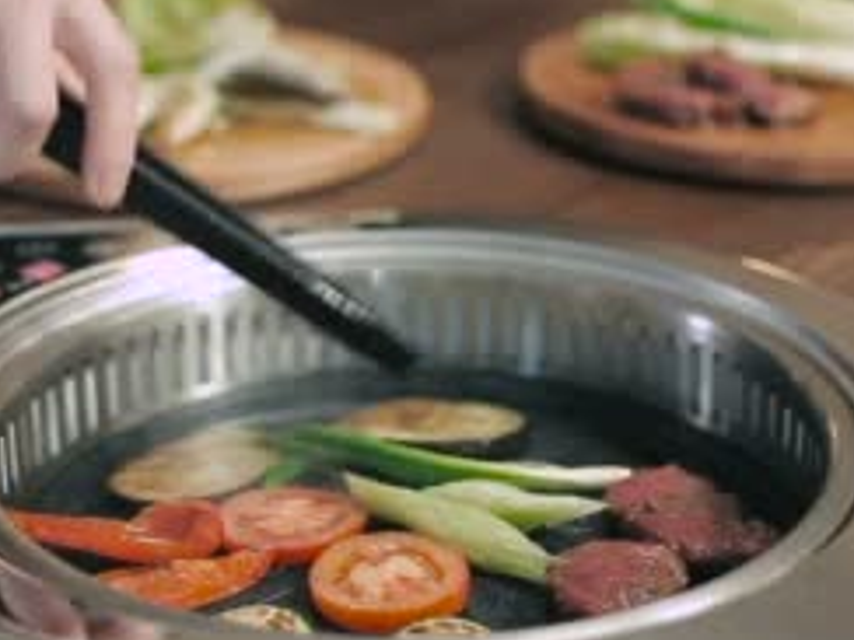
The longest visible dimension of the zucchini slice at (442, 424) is seven centimetres.
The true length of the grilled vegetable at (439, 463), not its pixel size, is thirteen centimetres.
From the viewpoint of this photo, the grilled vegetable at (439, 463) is one hundred seven centimetres away.
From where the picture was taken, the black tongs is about one hundred six centimetres away.
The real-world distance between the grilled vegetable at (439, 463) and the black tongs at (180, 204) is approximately thirteen centimetres.
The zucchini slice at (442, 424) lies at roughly one hundred twelve centimetres from the camera.
